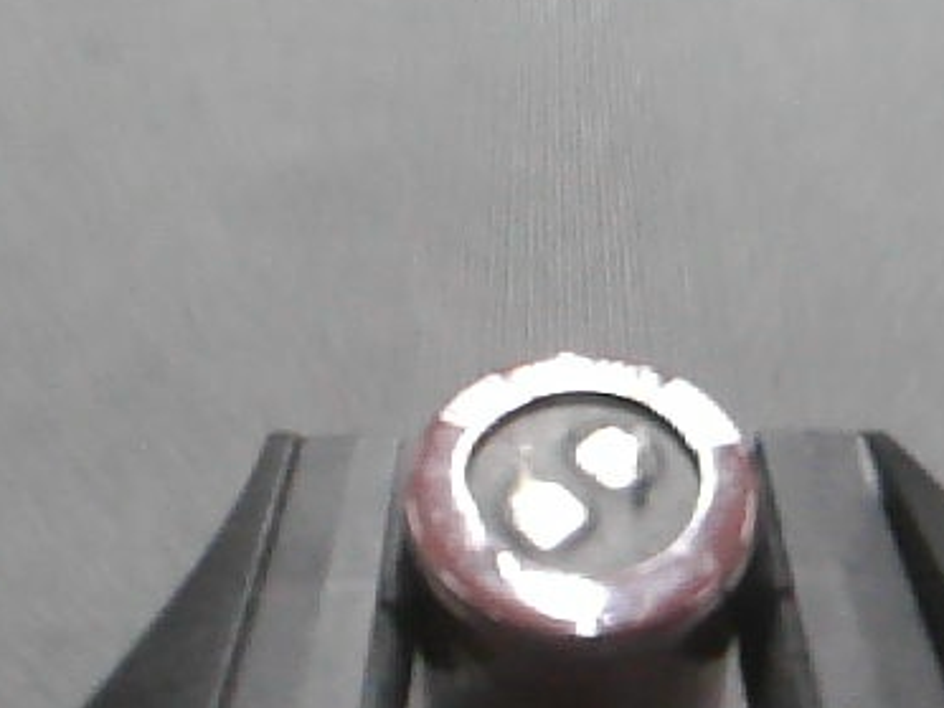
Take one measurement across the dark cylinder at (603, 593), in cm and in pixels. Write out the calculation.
Actual size ≈ 2.2 cm
Endpoints: (432, 593), (729, 593)
Size in pixels = 729 − 432 = 297 px
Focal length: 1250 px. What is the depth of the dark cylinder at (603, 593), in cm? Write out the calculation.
Distance from the camera = focal length × actual size ÷ size in pixels = 1250 × 2.2 ÷ 297 = 9.3 cm
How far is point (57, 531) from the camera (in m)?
0.251
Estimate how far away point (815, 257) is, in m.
0.348
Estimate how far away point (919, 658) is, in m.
0.085
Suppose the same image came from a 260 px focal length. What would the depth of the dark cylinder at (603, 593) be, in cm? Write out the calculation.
Distance from the camera = focal length × actual size ÷ size in pixels = 260 × 2.2 ÷ 297 = 1.9 cm
